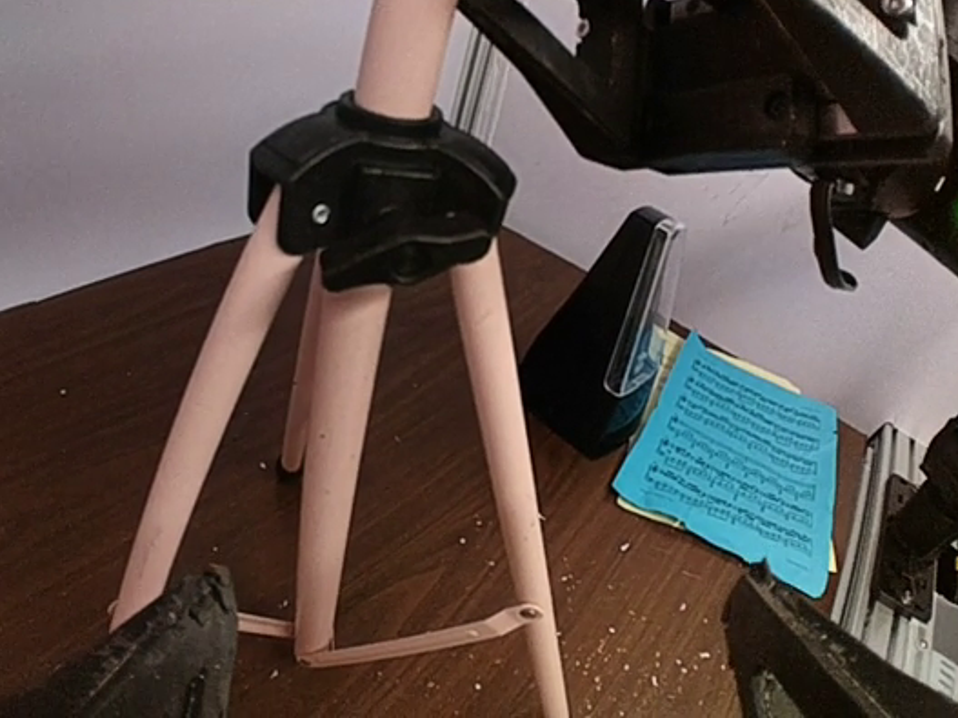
From the current fingertip position, the black clamp at pixel 399,200 is reached by moving 2.0 cm left, 4.9 cm up and 7.2 cm forward.
Along where the gripper points, the separation between its tips and the stand leg at pixel 480,299 is 8.5 cm.
Lining my fingers up with the stand leg at pixel 480,299 takes a sideways move of 0.1 cm left.
